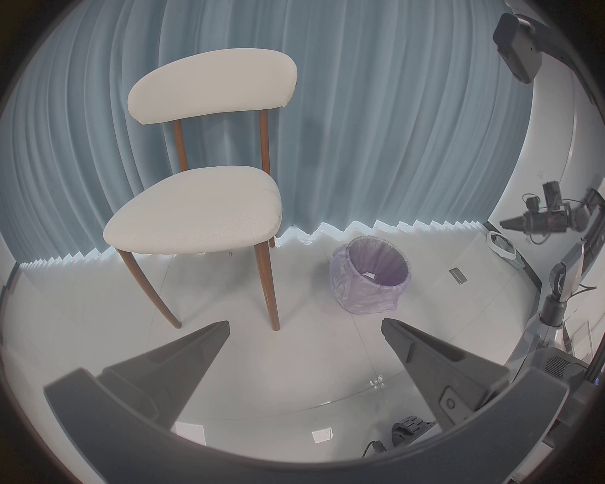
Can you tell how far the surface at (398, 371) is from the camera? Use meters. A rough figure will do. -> about 0.45 m
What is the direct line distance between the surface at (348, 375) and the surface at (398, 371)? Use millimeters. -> about 194 mm
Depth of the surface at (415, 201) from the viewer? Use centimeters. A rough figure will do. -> about 92 cm
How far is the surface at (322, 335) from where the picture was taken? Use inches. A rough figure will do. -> about 22 in
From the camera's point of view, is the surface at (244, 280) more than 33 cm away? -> yes
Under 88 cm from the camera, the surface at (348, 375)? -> yes
